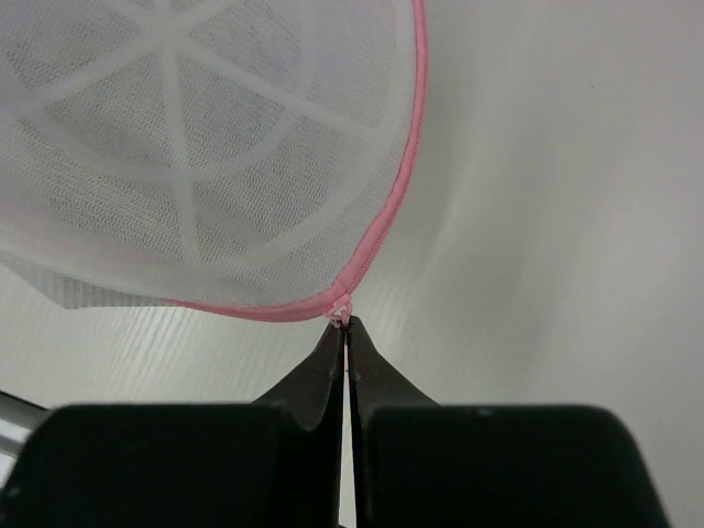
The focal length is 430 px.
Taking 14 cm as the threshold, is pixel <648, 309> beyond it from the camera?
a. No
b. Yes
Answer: b.
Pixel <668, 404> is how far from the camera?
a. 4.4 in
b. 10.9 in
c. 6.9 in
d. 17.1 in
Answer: b.
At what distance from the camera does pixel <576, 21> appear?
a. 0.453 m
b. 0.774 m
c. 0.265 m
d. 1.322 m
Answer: c.
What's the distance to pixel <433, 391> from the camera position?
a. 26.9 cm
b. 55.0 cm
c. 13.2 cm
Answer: a.
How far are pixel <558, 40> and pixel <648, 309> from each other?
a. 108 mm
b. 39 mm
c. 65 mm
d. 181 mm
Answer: d.
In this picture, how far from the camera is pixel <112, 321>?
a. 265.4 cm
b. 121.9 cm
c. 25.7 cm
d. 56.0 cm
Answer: c.
